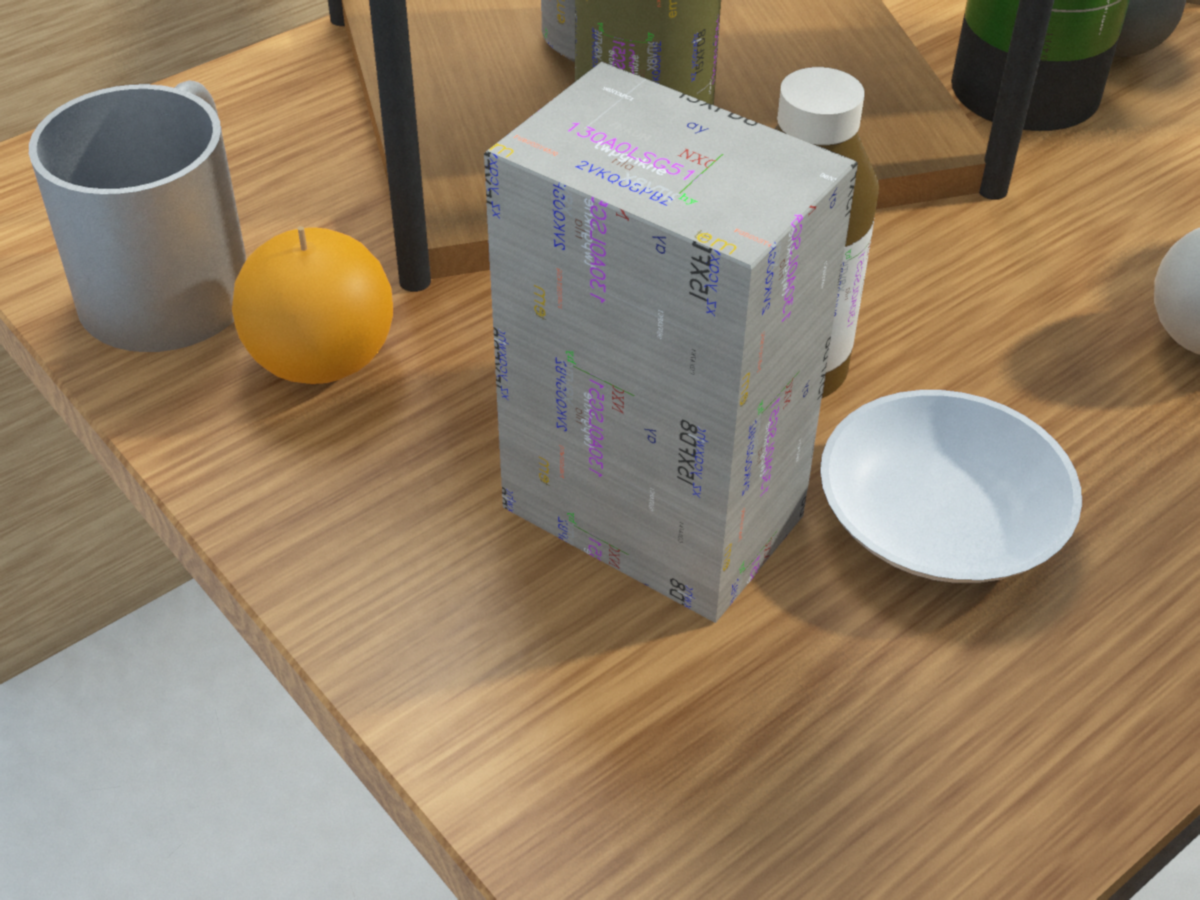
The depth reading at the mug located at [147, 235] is 62.1 centimetres.
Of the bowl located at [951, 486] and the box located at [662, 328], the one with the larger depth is the bowl.
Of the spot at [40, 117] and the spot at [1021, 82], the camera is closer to the spot at [1021, 82].
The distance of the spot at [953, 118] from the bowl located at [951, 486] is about 23.2 centimetres.
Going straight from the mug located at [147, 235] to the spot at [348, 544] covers 15.0 centimetres.
